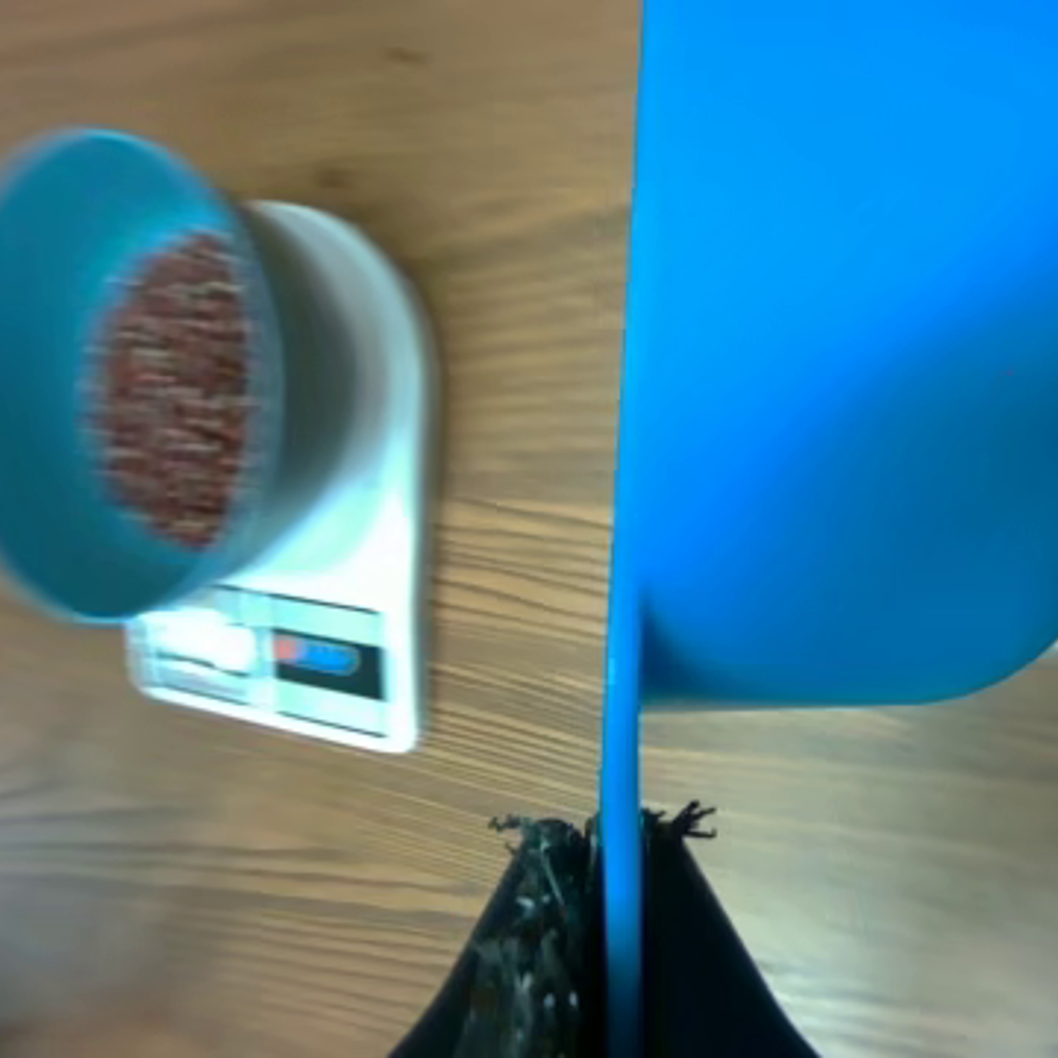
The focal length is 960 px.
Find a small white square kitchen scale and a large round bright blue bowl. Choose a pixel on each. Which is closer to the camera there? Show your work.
Small white square kitchen scale: pixel (289, 650), depth ~ 40.4 cm
Large round bright blue bowl: pixel (92, 201), depth ~ 34.9 cm
Compare the depths: 34.9 < 40.4
Closer: large round bright blue bowl
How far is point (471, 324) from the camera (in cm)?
38.0
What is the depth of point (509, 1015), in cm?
5.8
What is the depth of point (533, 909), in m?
0.072
